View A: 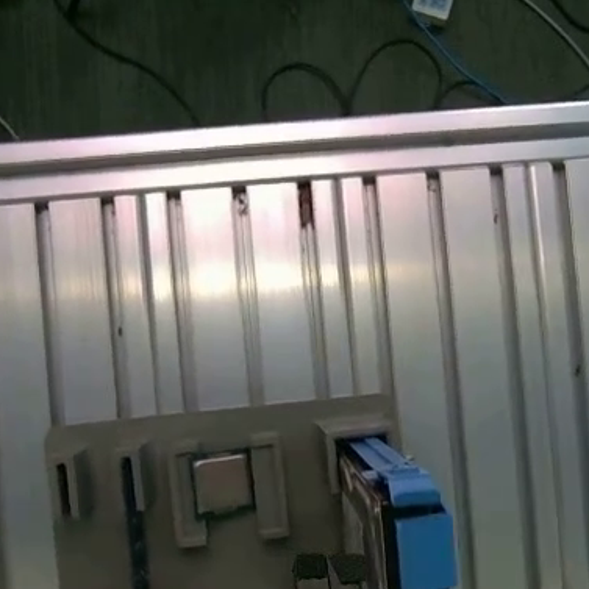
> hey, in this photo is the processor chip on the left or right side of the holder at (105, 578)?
right
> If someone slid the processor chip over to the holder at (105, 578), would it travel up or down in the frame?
down
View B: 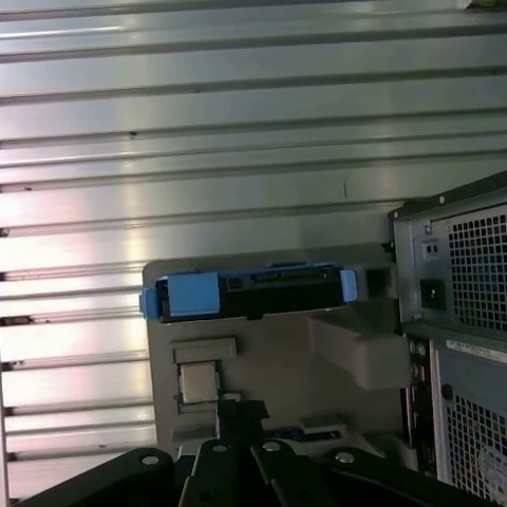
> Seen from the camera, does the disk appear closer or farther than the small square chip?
closer
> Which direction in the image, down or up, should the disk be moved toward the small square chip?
down
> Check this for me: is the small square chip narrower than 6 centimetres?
Yes.
